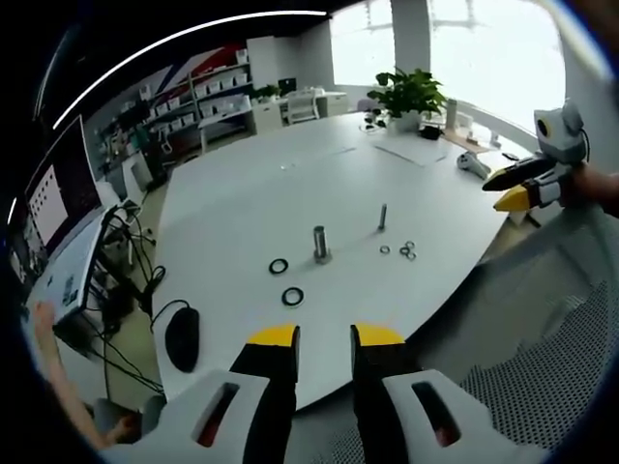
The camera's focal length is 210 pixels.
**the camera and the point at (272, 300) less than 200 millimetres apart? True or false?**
false

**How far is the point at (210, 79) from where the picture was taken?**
3781 millimetres

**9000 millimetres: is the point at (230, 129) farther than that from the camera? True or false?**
false

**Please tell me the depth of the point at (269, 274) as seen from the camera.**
341 millimetres

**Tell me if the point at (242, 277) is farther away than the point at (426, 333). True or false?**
true

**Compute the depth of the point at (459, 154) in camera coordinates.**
695 millimetres

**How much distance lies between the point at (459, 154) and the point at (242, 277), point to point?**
932 millimetres

